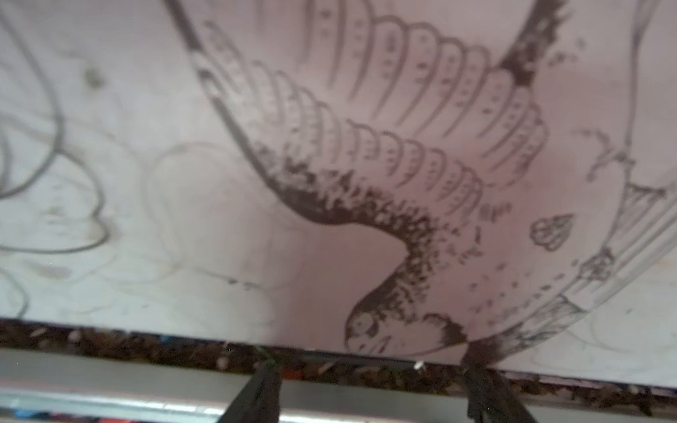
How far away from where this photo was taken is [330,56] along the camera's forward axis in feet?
0.161

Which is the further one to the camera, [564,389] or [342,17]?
[564,389]

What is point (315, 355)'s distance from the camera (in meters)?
0.113

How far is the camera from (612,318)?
7.3cm

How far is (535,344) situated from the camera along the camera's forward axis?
7.9 cm

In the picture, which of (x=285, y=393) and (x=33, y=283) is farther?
(x=285, y=393)

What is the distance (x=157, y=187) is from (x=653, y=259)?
0.099m

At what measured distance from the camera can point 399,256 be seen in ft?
0.224

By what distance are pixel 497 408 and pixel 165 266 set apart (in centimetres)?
7.8

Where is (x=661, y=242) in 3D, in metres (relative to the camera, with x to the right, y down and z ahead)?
(0.065, 0.006, 0.060)

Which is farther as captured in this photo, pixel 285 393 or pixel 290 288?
pixel 285 393

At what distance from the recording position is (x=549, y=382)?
0.378 ft

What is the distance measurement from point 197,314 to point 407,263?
0.165ft

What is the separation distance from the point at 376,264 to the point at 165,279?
0.046 meters

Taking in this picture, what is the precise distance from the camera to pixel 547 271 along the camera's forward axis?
0.067m

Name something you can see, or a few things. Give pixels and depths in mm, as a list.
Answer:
- metal rail (66, 394): 104 mm
- printed bird (398, 220): 64 mm

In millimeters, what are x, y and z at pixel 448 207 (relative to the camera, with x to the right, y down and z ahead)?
(21, -1, 61)

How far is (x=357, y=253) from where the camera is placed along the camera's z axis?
0.069 metres
